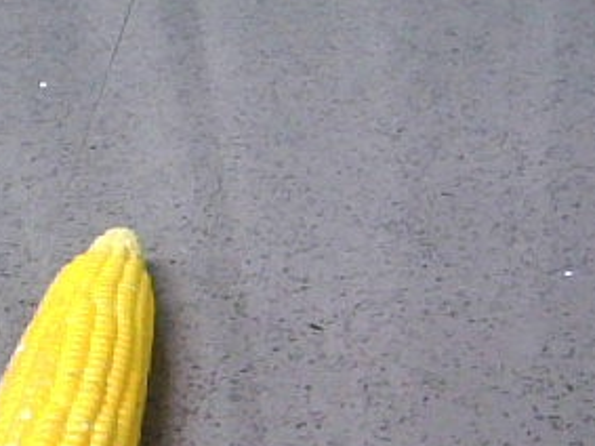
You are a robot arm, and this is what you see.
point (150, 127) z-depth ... 0.55 meters
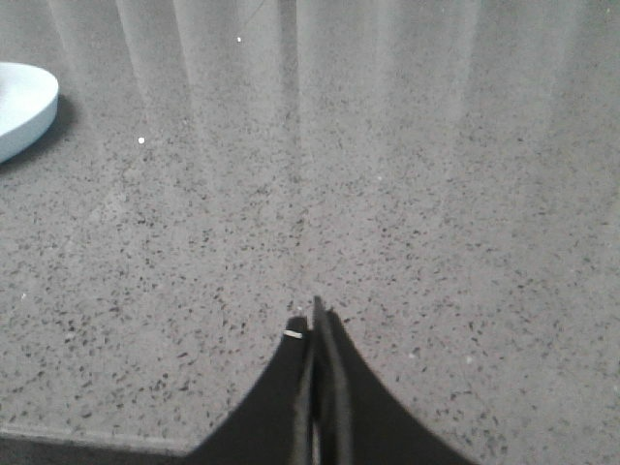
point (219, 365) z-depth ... 0.17 meters
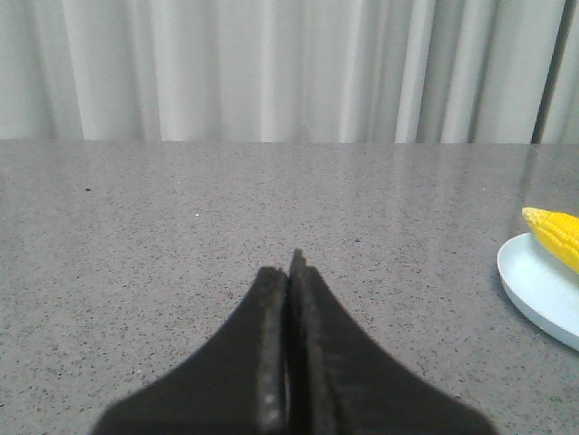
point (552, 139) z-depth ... 0.80 meters
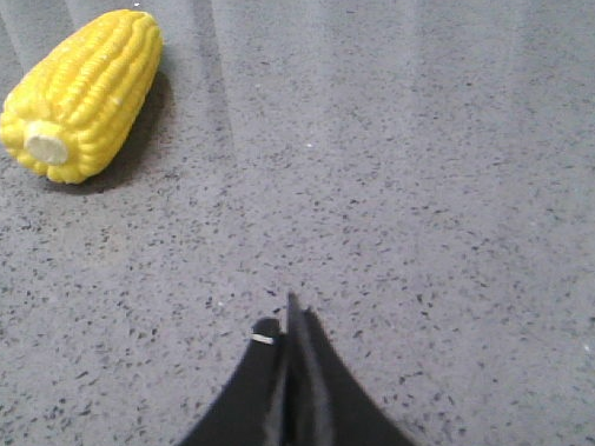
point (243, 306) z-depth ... 0.19 meters
